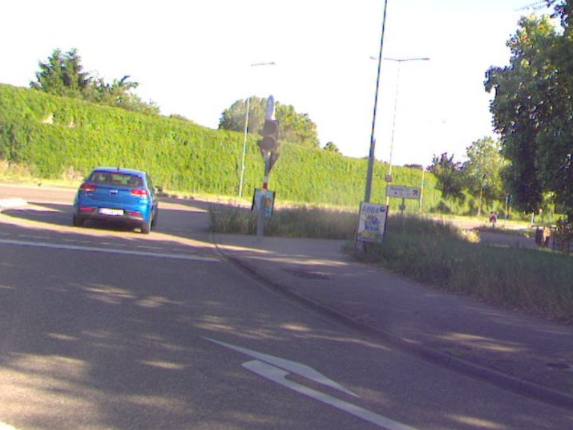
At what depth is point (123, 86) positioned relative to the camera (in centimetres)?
6838

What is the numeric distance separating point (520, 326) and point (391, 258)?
6.37 m

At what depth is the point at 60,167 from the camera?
58316mm

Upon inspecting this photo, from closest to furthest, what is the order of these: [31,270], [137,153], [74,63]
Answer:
1. [31,270]
2. [137,153]
3. [74,63]

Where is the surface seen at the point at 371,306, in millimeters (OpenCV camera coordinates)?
(1214, 1238, 11135)

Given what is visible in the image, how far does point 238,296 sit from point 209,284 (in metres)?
1.08

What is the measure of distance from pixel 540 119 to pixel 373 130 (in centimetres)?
1532

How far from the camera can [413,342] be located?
875 centimetres

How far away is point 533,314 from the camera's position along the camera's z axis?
37.4ft

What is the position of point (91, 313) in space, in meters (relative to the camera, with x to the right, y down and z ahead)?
(-2.07, 1.03, 9.22)

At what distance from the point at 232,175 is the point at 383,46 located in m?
55.3

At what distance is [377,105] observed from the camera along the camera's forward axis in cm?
1864

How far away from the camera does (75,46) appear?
71.6m

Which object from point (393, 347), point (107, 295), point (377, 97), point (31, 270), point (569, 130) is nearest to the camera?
point (393, 347)

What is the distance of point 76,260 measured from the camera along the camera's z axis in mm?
13839

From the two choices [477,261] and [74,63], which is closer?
[477,261]

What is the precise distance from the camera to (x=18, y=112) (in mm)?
57213

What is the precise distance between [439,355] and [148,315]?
3.35 m

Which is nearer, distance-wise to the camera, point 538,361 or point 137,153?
point 538,361

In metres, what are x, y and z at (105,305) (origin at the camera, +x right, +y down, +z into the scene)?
(-2.07, 1.02, 9.87)

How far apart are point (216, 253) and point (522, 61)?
19912 mm

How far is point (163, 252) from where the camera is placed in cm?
1667

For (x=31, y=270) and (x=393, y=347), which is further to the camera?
(x=31, y=270)
